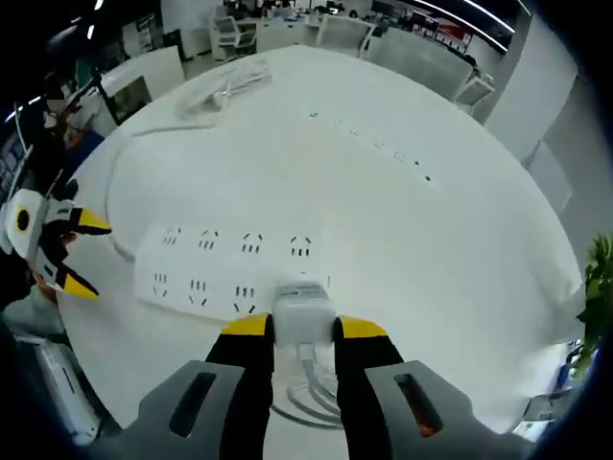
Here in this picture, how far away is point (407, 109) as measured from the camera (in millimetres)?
390

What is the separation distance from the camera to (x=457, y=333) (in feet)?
0.57

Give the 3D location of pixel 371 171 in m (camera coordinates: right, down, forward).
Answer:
(0.093, -0.084, 0.271)

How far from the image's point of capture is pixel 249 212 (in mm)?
225

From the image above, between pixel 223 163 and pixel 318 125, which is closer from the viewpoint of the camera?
pixel 223 163

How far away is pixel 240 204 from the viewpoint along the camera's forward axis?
0.23 meters

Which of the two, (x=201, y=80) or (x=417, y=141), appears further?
(x=201, y=80)

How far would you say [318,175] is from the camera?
0.26 metres

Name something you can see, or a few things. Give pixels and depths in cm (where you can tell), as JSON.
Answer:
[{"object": "thin white cable", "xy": [312, 393]}, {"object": "small white charger", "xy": [304, 309], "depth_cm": 10.5}, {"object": "broad white desk", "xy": [403, 192], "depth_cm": 25.9}, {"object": "white power strip", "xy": [225, 268]}]

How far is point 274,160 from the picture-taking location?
265mm

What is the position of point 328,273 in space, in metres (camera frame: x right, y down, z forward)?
(0.022, 0.044, 0.200)

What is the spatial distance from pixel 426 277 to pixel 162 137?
0.48m

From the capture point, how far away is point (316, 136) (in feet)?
0.97

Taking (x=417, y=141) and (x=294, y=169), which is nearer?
(x=294, y=169)

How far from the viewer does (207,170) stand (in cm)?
25.1

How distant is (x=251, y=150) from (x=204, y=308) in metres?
0.22

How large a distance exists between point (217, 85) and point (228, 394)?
46.5cm

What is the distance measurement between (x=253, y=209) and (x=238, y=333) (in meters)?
0.17
